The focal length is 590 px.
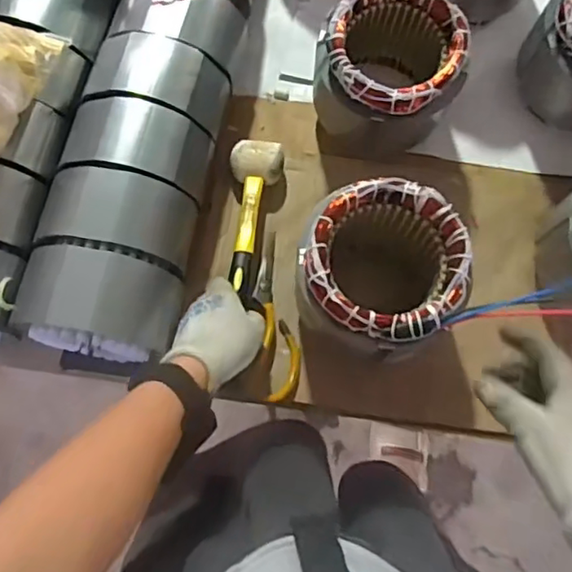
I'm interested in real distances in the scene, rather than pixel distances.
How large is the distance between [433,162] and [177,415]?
1.406 ft

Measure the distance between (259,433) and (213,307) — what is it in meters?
0.266

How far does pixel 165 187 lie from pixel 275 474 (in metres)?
0.293

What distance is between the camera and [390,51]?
2.252ft

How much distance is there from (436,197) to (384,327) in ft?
0.408

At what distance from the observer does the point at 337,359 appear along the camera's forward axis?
25.22 inches

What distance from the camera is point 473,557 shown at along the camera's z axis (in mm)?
1356

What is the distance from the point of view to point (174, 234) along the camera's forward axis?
603 mm

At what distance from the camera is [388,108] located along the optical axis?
1.847 feet

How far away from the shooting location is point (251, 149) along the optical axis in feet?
2.172

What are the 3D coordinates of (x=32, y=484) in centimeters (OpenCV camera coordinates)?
(-15.0, 11.2, 36.5)

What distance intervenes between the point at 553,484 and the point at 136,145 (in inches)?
17.40

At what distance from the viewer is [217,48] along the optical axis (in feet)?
2.054

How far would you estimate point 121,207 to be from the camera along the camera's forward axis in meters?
0.573

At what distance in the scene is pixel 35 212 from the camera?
596 millimetres

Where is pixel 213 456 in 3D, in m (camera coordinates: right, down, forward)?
(-0.085, 0.188, 0.714)

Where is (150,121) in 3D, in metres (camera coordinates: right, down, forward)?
(-0.137, -0.168, 0.570)

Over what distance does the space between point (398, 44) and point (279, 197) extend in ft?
0.765
